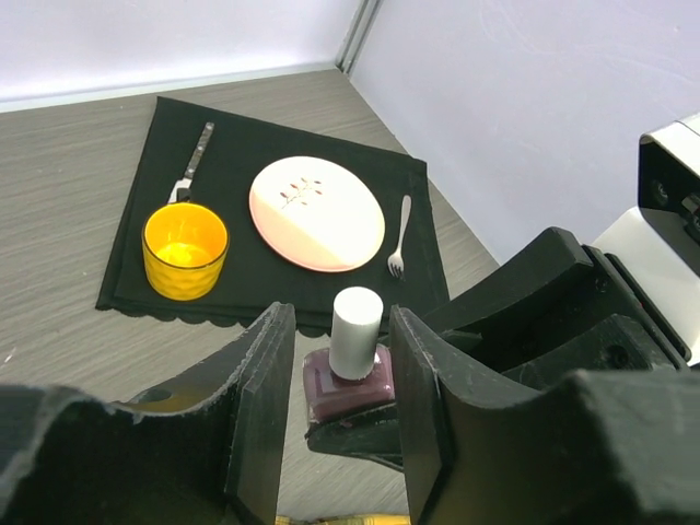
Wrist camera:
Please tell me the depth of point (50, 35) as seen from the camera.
0.547 meters
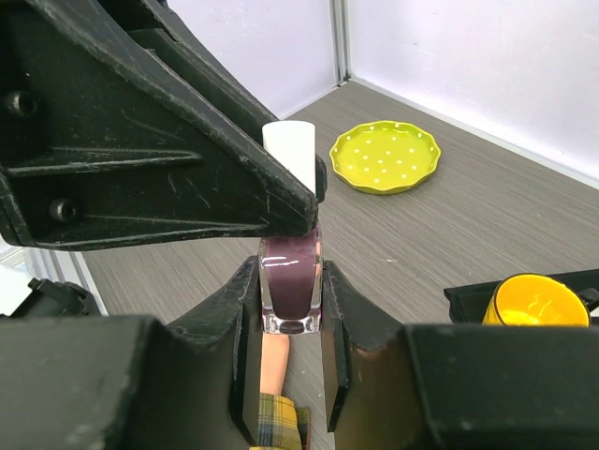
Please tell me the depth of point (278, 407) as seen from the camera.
0.402 meters
